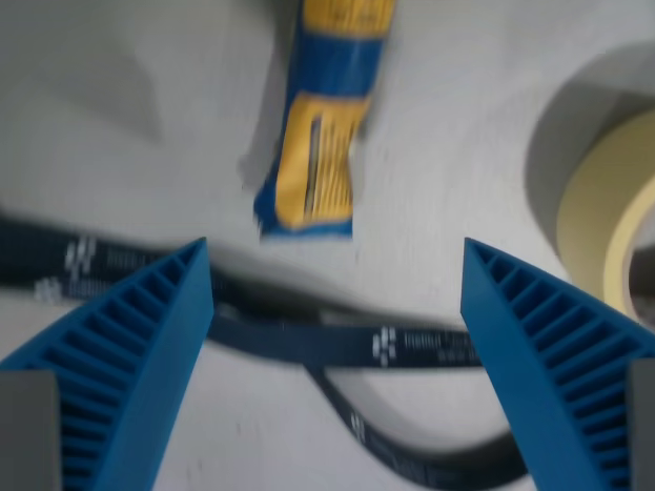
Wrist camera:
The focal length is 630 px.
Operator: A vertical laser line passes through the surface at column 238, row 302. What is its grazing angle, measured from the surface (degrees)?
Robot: 21
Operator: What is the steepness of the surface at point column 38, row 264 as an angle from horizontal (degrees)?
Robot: 11
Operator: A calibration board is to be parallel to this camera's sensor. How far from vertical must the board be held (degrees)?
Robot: 68
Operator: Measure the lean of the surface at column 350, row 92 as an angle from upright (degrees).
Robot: 75
